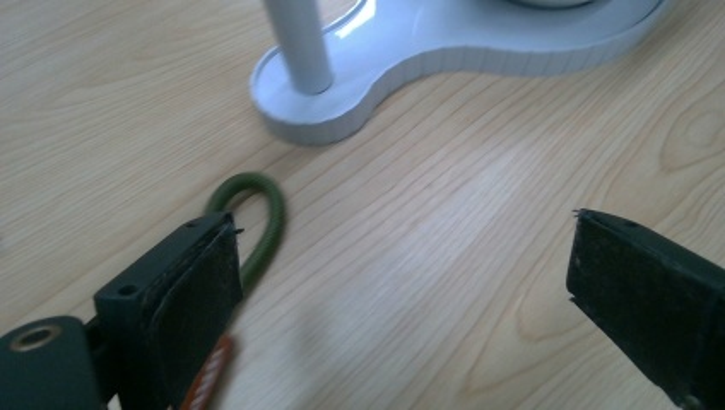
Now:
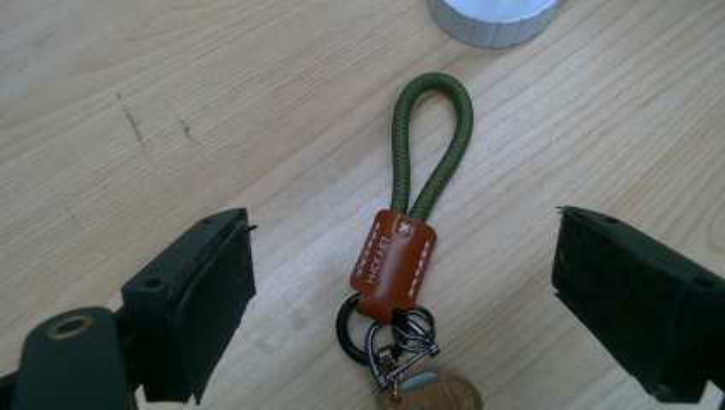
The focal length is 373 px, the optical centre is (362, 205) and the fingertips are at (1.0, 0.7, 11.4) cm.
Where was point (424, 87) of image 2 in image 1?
[238, 187]
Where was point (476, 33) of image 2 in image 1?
[291, 133]
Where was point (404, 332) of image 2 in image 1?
out of view
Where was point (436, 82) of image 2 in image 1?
[249, 182]
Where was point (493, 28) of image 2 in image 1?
[303, 129]
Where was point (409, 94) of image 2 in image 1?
[221, 193]
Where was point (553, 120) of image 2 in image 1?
[366, 212]
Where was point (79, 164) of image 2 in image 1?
out of view
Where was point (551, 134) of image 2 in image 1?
[365, 225]
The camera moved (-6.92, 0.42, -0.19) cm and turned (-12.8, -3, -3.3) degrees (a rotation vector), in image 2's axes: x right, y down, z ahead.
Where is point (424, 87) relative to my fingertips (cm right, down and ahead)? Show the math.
In image 1: (238, 187)
Lens distortion: small
Without the rotation = (238, 187) rotated by (12.8, 3, 3.3) degrees = (259, 95)
Disparity in x = 259 - 424 = -165 px
Pixels from centre = 259 - 362 = -103 px
Depth = (focal length * move right - pixels from centre * move ahead) / disparity = (373 * (-6.92) - (-103) * (-0.19)) / (-165) = (-2581.16 - 19.57) / (-165) = -2600.73 / (-165) = 15.8 cm
Right of the camera = (x - centre x) * depth / focal length = (424 - 362) * 15.8 / 373 = 2.6 cm
Down from the camera = (y - centre y) * depth / focal length = (87 - 205) * 15.8 / 373 = -5.0 cm
Offset = (right, down, depth) - fingertips = (2.6, -5.0, 15.8) - (1.0, 0.7, 11.4) = (1.6, -5.7, 4.4) cm
Between the fingers? no
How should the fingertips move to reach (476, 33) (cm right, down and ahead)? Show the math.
In image 1: (291, 133)
Lens distortion: small
Without the rotation = (291, 133) rotated by (12.8, 3, 3.3) degrees = (314, 38)
Disparity in x = 314 - 476 = -162 px
Pixels from centre = 314 - 362 = -48 px
Depth = (focal length * move right - pixels from centre * move ahead) / disparity = (373 * (-6.92) - (-48) * (-0.19)) / (-162) = (-2581.16 - 9.12) / (-162) = -2590.28 / (-162) = 16.0 cm
Right of the camera = (x - centre x) * depth / focal length = (476 - 362) * 16.0 / 373 = 4.9 cm
Down from the camera = (y - centre y) * depth / focal length = (33 - 205) * 16.0 / 373 = -7.4 cm
Offset = (right, down, depth) - fingertips = (4.9, -7.4, 16.0) - (1.0, 0.7, 11.4) = (3.9, -8.1, 4.6) cm
Between the fingers? no
